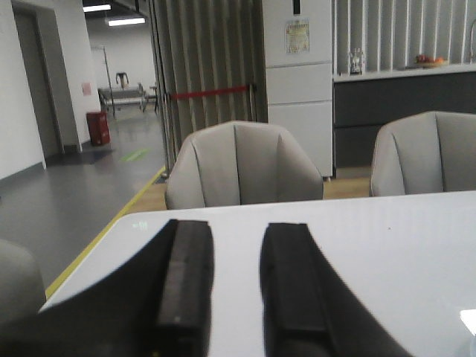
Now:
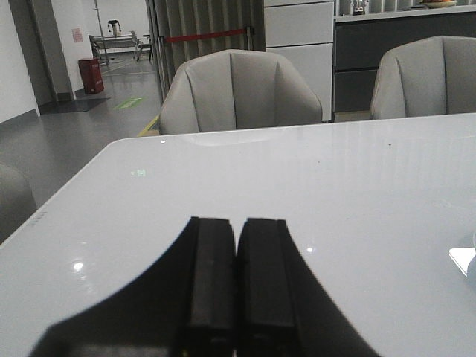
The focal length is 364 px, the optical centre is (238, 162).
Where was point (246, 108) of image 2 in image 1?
[249, 177]
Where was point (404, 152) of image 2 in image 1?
[404, 237]
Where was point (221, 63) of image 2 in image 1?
[225, 135]
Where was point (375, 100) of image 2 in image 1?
[373, 174]
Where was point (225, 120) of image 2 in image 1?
[229, 188]
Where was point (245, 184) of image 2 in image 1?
[250, 273]
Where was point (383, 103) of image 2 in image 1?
[382, 178]
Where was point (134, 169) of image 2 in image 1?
hidden
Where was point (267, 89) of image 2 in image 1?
[269, 160]
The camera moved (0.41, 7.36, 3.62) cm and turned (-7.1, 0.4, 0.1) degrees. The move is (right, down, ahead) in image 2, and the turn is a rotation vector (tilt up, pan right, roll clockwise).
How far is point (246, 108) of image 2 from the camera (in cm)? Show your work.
Same point in image 1: (249, 177)
Lens distortion: small
With the camera's turn undone = (249, 177) rotated by (7.1, -0.4, -0.1) degrees = (246, 132)
Disparity in y = 132 − 108 = 24 px
Pixels from centre = 132 − 162 = -30 px
Depth = (focal length × move down − pixels from centre × move ahead) ÷ disparity = (364 × 7.36 − (-30) × 3.62) ÷ 24 = (2679.04 − (-108.6)) ÷ 24 = 2787.64 ÷ 24 = 116.2 cm
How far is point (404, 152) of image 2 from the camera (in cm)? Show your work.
Same point in image 1: (404, 237)
Lens distortion: small
With the camera's turn undone = (404, 237) rotated by (7.1, -0.4, -0.1) degrees = (398, 190)
Disparity in y = 190 − 152 = 38 px
Pixels from centre = 190 − 162 = 28 px
Depth = (focal length × move down − pixels from centre × move ahead) ÷ disparity = (364 × 7.36 − 28 × 3.62) ÷ 38 = (2679.04 − 101.36) ÷ 38 = 2577.68 ÷ 38 = 67.8 cm
